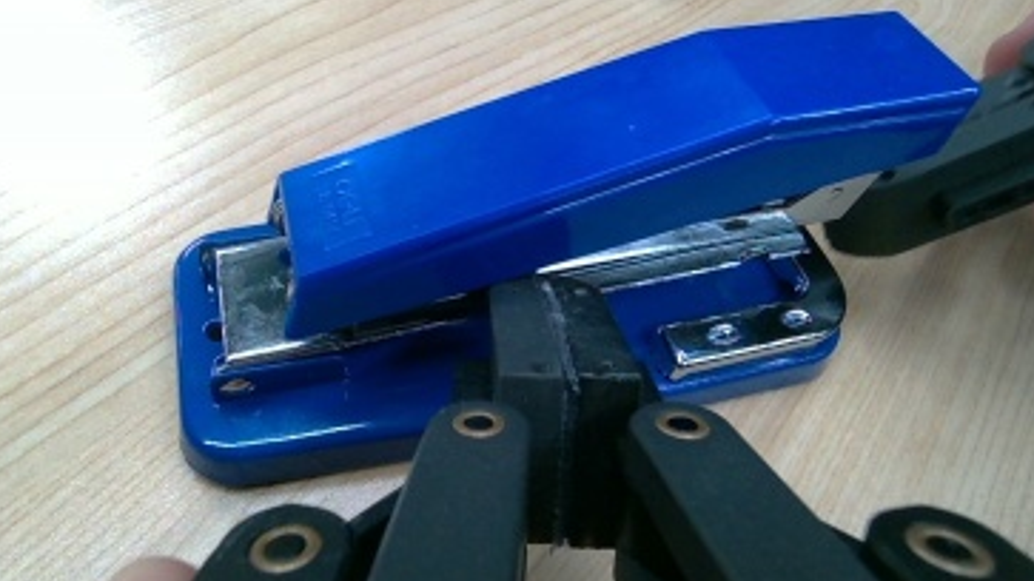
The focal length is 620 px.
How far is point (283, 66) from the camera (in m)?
0.166
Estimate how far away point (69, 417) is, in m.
0.106
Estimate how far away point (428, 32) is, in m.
0.185
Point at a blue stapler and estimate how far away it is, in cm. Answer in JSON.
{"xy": [636, 180], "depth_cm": 8.7}
